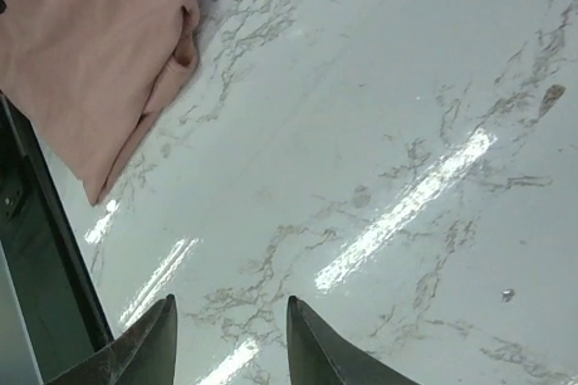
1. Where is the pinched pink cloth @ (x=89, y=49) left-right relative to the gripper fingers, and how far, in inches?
5.1 inches to the left
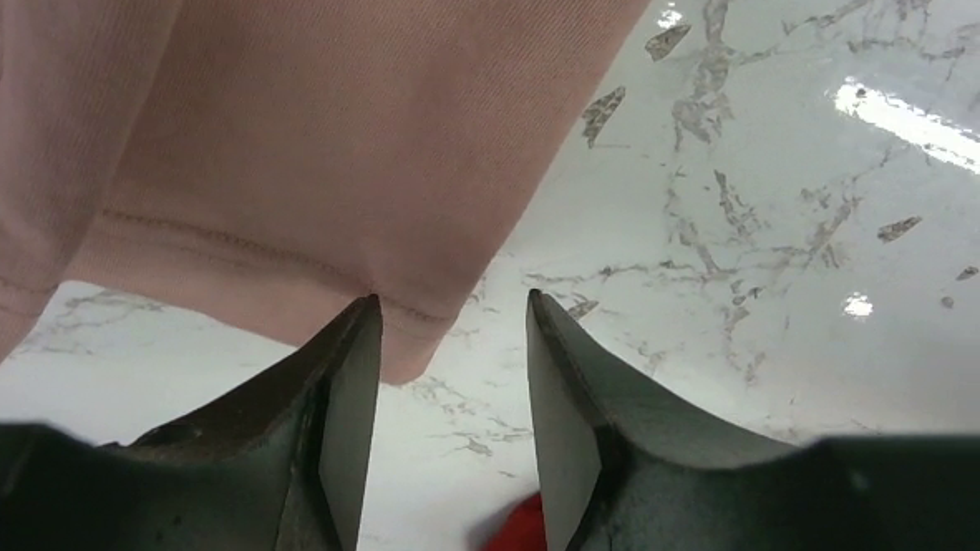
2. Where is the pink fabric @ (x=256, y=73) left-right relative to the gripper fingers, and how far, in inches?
1.5 inches to the left
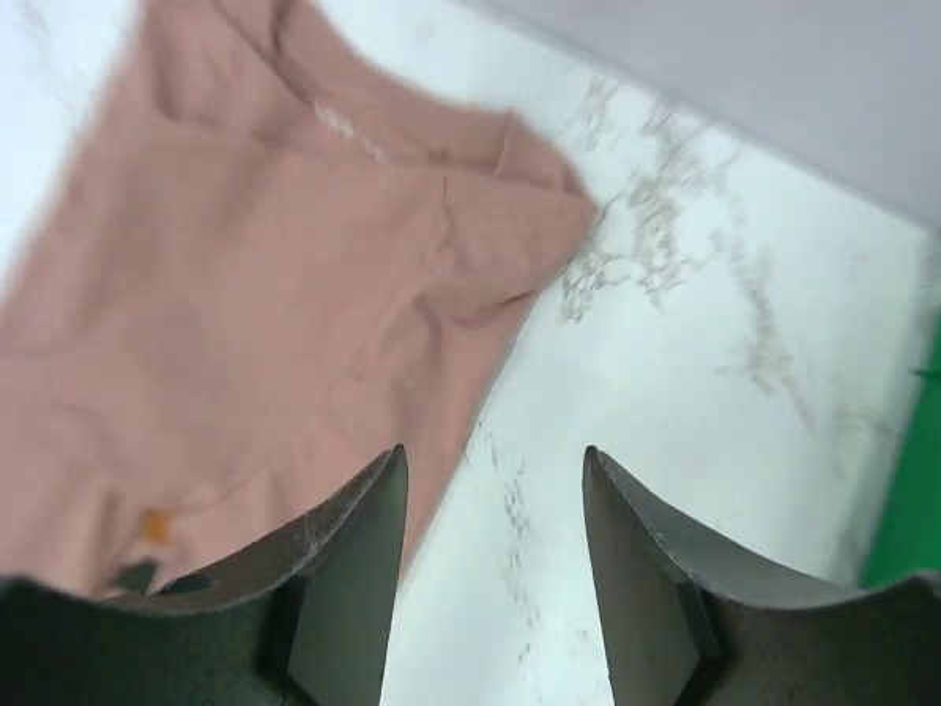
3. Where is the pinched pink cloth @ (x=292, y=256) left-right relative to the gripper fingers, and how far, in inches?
4.1 inches to the left
